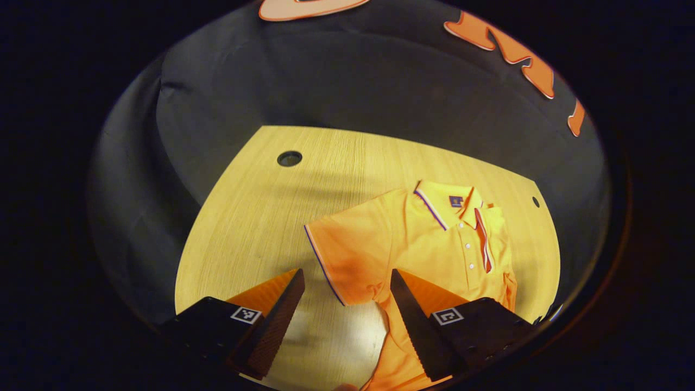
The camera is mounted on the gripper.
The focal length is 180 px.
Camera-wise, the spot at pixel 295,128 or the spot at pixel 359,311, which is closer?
the spot at pixel 359,311
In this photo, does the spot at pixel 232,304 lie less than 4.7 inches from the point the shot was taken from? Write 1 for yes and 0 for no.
1
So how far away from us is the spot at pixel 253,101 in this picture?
around 12.9 inches
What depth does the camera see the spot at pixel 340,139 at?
around 15.8 inches
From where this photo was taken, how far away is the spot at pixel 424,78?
around 9.7 inches
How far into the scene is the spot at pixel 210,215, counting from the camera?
around 9.6 inches
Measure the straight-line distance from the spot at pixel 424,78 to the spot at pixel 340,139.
around 10.3 inches
